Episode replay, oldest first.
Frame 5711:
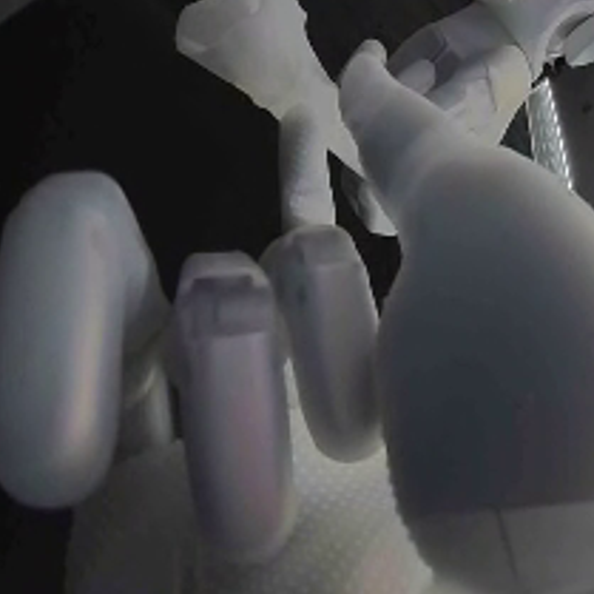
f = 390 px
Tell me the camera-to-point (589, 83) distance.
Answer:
1758 mm
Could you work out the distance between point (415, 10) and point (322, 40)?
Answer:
793 mm
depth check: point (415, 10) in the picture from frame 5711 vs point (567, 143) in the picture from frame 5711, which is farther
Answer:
Point (567, 143) in the picture from frame 5711
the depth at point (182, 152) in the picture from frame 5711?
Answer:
657 mm
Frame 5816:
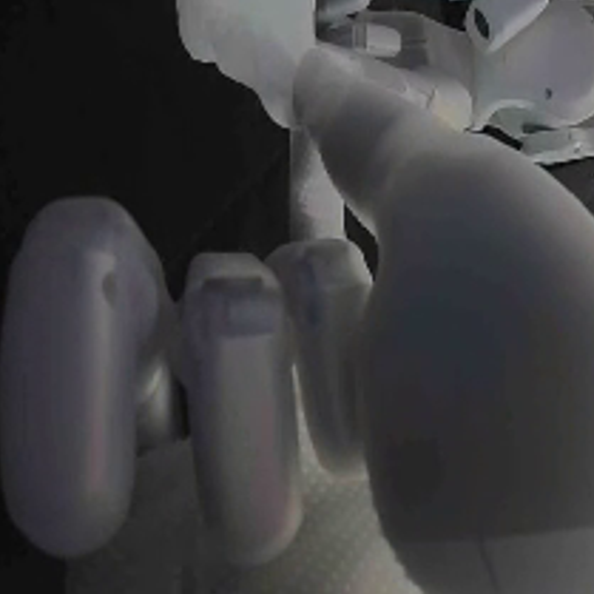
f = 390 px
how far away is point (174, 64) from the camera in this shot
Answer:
655 mm
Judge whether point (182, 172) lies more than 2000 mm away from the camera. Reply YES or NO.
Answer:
NO
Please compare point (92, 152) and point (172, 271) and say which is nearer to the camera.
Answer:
Point (92, 152)
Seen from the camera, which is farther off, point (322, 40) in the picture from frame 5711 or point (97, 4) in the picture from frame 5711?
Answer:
Point (322, 40) in the picture from frame 5711
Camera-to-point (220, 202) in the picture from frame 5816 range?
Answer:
744 mm
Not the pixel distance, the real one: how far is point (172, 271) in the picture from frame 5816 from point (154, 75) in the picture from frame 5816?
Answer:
280 mm
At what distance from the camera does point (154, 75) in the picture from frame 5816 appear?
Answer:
623 mm
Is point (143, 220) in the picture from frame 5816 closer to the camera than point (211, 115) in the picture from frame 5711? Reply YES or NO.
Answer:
YES
